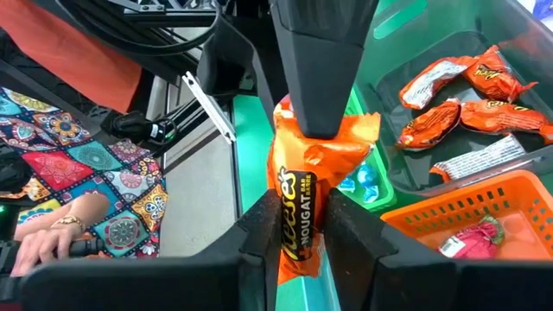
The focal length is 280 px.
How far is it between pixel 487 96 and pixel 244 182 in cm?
34.0

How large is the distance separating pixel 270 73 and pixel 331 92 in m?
0.036

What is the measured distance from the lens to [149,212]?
2.096 meters

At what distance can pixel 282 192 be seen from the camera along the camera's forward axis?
0.096 meters

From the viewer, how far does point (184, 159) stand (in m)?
2.227

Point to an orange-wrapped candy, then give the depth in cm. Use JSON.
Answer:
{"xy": [302, 176], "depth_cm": 9.2}

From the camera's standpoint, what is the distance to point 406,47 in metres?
0.327

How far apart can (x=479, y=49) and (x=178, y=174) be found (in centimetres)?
215.7

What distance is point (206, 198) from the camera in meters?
1.858

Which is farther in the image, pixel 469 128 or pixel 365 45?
pixel 365 45

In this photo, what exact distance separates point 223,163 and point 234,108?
132.9 cm

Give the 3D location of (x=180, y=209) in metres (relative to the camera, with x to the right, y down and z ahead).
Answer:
(-0.675, 0.395, 2.016)

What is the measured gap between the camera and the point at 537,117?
0.217m

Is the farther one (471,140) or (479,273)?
(471,140)

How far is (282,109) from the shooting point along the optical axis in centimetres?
10.2

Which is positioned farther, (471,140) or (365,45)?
(365,45)

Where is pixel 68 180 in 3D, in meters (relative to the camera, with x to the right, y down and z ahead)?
(-1.380, 0.173, 1.871)

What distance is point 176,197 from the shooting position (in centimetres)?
210.6
